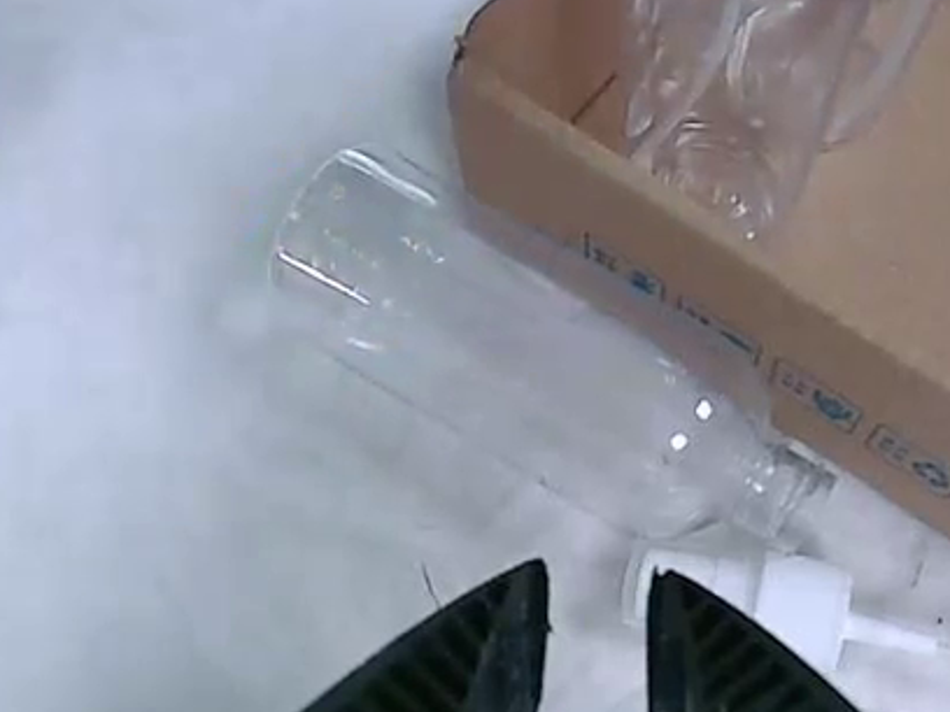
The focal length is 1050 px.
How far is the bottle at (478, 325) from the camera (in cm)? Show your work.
True span ≈ 13.5 cm
Edges: (287, 219), (804, 507)
Span in the image = √((804 - 287)² + (507 - 219)²) = 592 px
Depth = focal length × true span / span in the image = 1050 × 13.5 / 592 = 23.9 cm
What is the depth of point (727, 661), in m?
0.117
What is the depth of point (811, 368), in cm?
19.1
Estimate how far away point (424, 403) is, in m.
0.229
